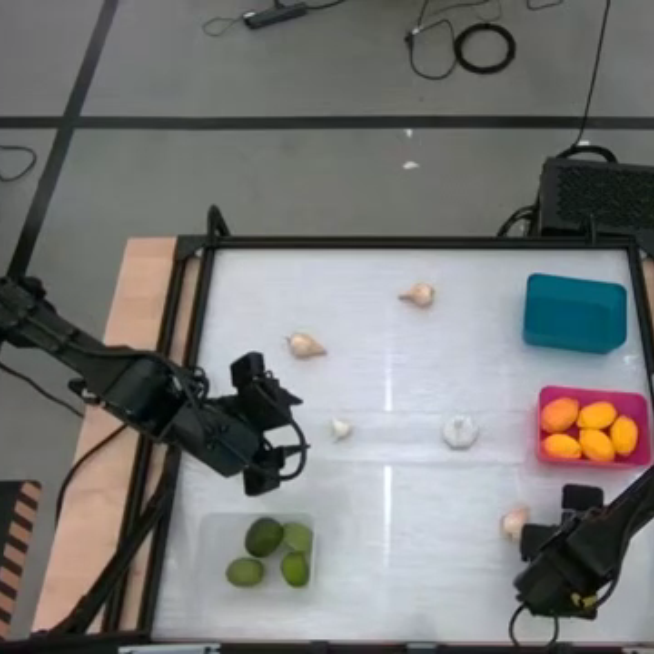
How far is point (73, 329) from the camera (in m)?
0.639
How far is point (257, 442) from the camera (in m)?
0.735
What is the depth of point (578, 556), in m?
0.685
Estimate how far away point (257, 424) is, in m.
0.685
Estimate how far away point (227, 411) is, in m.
0.692
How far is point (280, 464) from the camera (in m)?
0.719
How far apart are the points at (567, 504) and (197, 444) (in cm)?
55.5
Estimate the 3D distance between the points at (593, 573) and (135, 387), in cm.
55.5
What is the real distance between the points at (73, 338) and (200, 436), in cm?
19.2
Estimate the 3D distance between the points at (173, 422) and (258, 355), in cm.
16.3
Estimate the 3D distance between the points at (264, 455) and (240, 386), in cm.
10.7
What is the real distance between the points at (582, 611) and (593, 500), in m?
0.154
